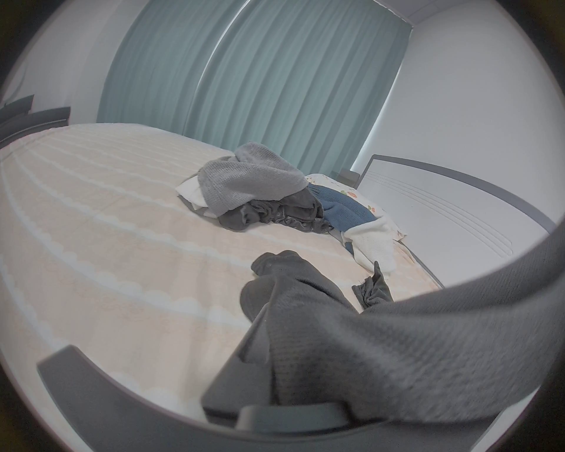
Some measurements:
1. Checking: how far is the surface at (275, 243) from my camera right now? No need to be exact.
Roughly 26cm.
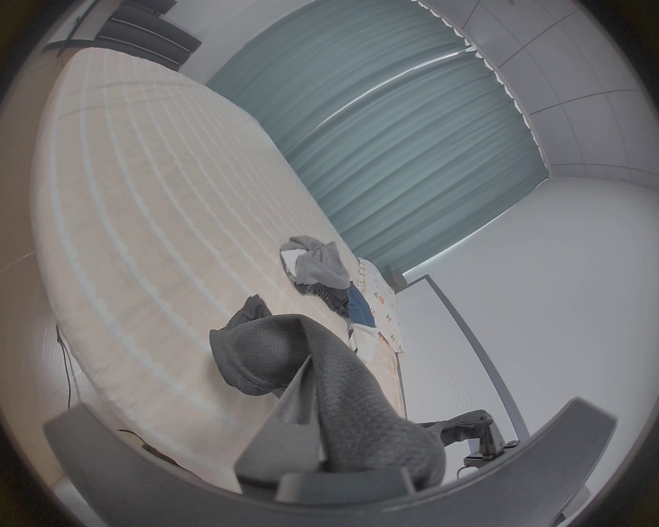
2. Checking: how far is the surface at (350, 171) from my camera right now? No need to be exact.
Roughly 155cm.
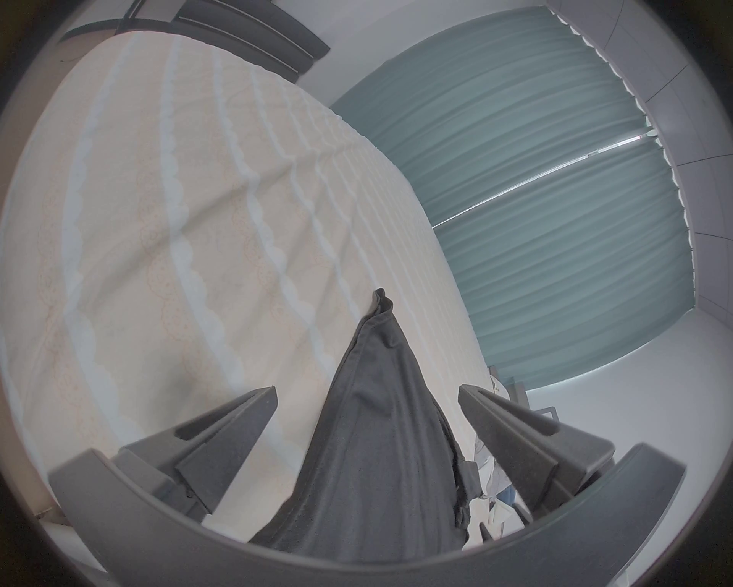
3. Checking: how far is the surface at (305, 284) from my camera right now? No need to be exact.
Roughly 18cm.
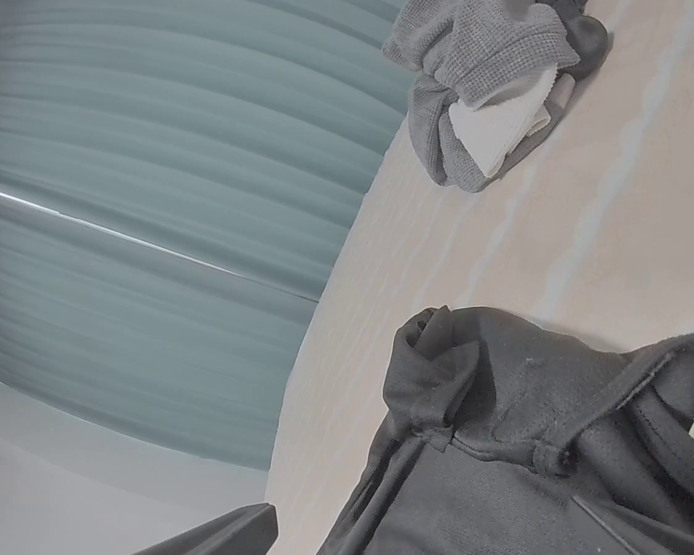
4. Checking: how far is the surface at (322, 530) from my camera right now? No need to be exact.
Roughly 32cm.
